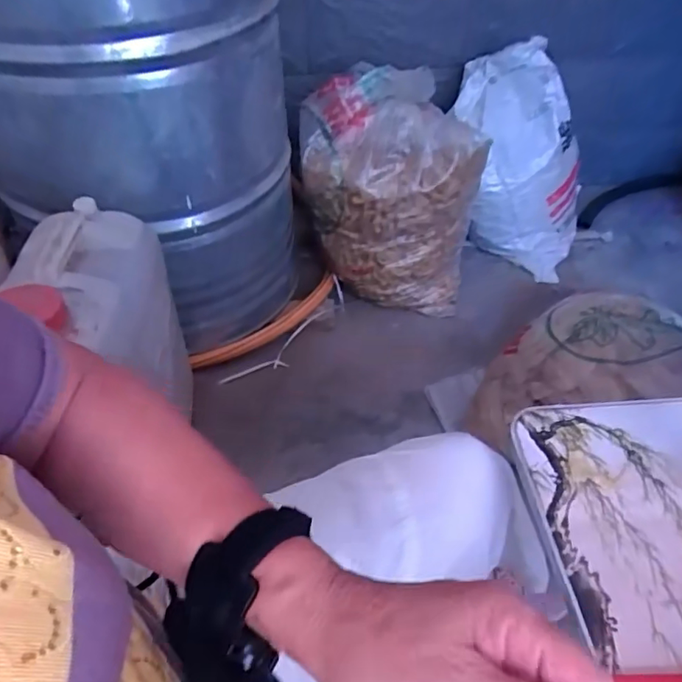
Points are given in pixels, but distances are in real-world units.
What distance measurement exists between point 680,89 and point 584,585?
1478mm

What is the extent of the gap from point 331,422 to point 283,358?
7.43 inches

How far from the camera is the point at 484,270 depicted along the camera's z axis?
1.404m

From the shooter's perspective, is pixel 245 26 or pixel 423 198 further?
pixel 423 198

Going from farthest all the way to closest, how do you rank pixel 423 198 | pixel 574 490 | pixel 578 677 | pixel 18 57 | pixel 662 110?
pixel 662 110 > pixel 423 198 > pixel 18 57 > pixel 574 490 > pixel 578 677

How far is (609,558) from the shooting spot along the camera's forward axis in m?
0.351

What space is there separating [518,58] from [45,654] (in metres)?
1.299

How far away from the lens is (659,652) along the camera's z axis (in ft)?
1.010

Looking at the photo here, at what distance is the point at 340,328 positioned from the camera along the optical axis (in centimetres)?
128.9

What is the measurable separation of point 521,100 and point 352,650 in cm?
134.6

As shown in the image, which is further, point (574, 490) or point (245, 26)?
point (245, 26)

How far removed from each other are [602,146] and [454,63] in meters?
0.511

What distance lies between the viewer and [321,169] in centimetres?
114.9

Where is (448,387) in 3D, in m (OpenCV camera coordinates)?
(0.223, 0.095, 1.117)

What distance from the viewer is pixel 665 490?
0.384 m

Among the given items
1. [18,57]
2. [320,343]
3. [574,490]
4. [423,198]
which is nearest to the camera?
[574,490]

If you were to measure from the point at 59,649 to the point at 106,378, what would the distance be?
17.0 centimetres

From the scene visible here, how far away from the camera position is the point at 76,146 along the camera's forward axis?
88.9 centimetres

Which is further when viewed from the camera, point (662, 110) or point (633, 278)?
point (662, 110)

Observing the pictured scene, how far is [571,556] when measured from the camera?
353 millimetres

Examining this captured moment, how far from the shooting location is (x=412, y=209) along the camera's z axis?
1.102m

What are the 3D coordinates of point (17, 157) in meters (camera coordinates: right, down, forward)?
(-0.557, -0.316, 0.931)

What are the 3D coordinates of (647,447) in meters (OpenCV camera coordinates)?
(0.234, 0.081, 0.412)
